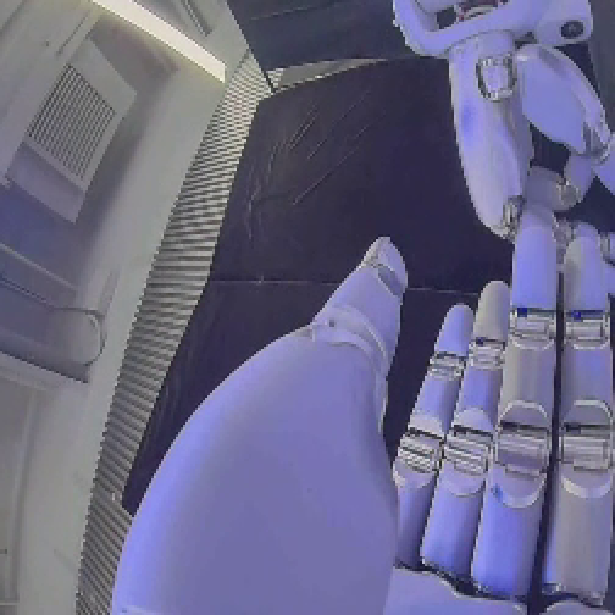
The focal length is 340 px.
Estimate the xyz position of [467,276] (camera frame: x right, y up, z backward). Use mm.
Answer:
(373, 66, -722)

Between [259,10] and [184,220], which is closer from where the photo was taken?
[259,10]

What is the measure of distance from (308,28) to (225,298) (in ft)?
2.95

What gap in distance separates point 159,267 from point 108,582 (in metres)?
1.13

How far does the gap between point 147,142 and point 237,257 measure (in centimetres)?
103.9

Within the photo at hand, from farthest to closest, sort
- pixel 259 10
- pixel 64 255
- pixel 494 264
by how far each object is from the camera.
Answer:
pixel 64 255 → pixel 259 10 → pixel 494 264

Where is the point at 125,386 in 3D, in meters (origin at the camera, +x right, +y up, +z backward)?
(-0.814, -0.255, -1.344)

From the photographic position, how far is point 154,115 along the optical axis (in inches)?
70.02

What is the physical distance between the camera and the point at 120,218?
1.60 m

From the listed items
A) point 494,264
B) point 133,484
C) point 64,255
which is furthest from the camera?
point 64,255

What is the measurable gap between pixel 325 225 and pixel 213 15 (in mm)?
1968

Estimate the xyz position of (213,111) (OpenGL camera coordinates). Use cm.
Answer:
(-57.8, 95.9, -188.8)

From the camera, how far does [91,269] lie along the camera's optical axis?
4.957ft

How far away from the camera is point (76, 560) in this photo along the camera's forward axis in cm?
114.4

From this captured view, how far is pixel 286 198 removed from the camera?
1158 mm

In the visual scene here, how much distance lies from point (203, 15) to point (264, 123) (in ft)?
4.30

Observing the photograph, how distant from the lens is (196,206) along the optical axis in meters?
1.53

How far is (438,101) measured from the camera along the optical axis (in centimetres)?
92.7

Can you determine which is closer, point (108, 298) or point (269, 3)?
point (269, 3)

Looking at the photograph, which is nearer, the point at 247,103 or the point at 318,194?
the point at 318,194

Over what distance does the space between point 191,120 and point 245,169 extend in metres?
0.75

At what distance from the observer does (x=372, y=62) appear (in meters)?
1.17

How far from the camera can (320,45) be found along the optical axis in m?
1.21
